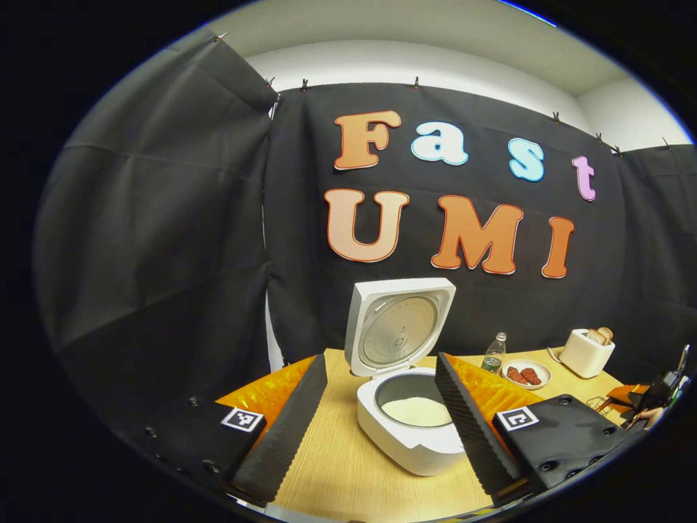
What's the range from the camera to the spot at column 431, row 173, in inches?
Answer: The spot at column 431, row 173 sits about 30.7 in away.
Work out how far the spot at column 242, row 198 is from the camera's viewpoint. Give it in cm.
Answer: I'd estimate 78.0 cm.
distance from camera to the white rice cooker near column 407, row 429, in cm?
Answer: It's 29.0 cm away.
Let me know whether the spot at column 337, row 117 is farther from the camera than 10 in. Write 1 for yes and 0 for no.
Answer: 1
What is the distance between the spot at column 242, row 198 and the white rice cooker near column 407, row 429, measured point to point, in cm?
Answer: Somewhere around 91.7 cm.
